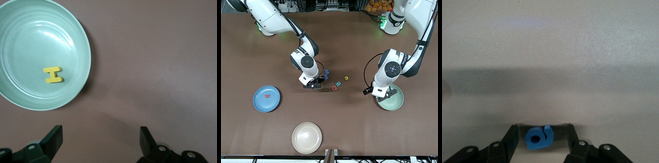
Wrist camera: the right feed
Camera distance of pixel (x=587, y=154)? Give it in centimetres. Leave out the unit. 9.8
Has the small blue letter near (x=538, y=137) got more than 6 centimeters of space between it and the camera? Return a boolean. true
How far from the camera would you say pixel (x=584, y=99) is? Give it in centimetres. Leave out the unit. 15.2
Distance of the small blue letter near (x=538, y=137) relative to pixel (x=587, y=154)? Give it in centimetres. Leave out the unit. 7.2
